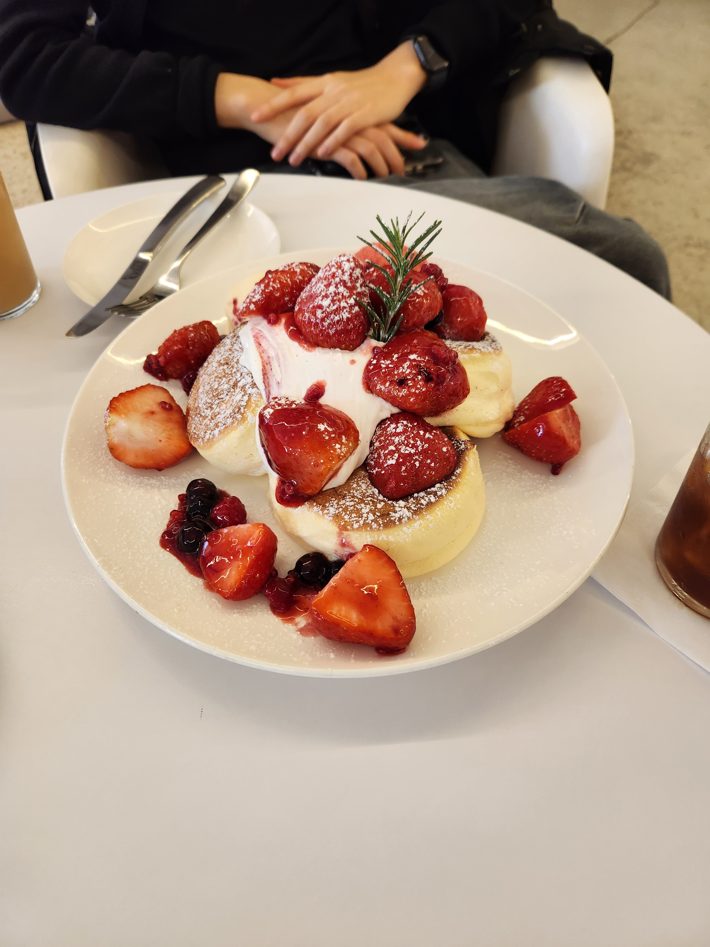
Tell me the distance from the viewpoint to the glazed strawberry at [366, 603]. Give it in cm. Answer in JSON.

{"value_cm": 35.5}

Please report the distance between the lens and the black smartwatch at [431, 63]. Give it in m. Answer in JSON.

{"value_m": 0.673}

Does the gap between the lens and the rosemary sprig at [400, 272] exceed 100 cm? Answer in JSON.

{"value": false}

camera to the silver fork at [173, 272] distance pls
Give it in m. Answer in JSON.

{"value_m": 0.549}

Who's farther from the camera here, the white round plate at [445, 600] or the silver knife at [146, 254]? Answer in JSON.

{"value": "silver knife"}

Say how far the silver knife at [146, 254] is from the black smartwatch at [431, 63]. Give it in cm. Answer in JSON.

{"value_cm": 30.1}

